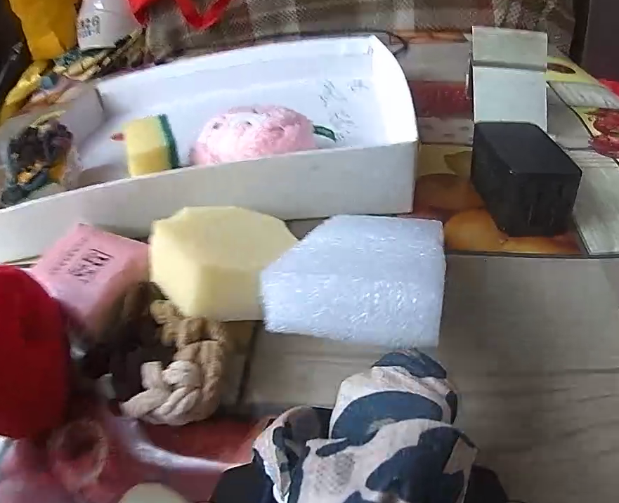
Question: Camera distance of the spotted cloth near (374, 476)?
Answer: I'd estimate 6.5 cm.

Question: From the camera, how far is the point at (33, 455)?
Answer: Roughly 13.8 cm.

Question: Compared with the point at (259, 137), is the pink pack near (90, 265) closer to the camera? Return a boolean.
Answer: true

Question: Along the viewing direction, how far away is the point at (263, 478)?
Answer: Close to 8.3 cm.

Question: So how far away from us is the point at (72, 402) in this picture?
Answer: It's 15.8 cm away.

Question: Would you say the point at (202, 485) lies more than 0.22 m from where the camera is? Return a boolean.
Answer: false

